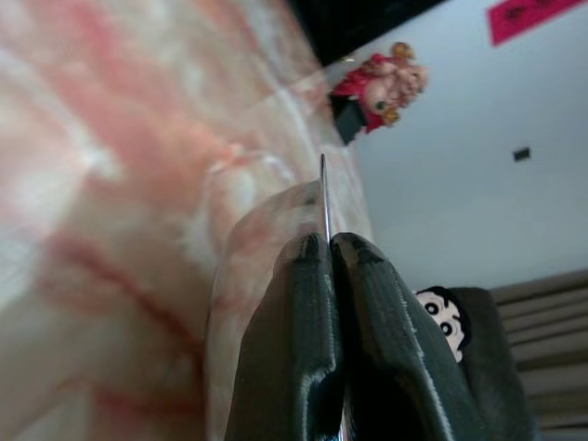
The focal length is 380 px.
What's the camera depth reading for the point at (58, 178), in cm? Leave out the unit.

14.7

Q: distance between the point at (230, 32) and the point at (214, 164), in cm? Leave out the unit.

22.6

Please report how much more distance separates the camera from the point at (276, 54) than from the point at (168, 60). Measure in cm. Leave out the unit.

29.8

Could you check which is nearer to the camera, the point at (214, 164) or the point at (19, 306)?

point at (19, 306)

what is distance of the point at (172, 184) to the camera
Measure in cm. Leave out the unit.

20.8

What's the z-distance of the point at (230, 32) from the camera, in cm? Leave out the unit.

40.9

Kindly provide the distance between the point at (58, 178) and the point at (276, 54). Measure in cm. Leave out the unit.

47.7

